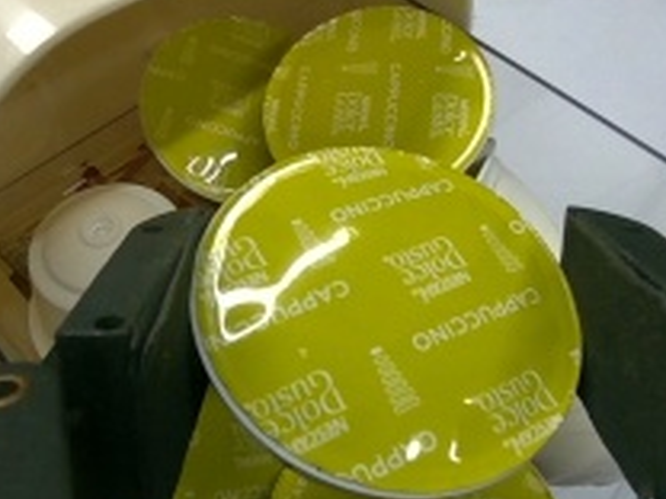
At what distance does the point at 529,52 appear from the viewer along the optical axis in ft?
1.38

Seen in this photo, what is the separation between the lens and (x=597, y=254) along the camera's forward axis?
9.1 centimetres

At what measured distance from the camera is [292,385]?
0.08 meters

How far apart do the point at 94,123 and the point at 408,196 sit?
202 millimetres

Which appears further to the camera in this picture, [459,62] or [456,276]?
[459,62]

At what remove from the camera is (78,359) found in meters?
0.07

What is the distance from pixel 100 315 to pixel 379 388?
0.03m

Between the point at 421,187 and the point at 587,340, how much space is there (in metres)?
0.03

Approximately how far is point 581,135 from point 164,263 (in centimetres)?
32.4

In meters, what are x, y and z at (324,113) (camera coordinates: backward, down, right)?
(-0.157, -0.031, -0.002)

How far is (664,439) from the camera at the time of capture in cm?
7.7

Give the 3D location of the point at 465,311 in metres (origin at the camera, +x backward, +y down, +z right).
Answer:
(-0.090, 0.008, 0.017)

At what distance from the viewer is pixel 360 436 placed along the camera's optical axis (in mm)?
81

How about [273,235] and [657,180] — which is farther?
[657,180]

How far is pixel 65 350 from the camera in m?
0.07

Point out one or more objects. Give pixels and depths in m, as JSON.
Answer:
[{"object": "yellow-green capsule", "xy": [389, 315], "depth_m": 0.088}]

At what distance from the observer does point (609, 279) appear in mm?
87
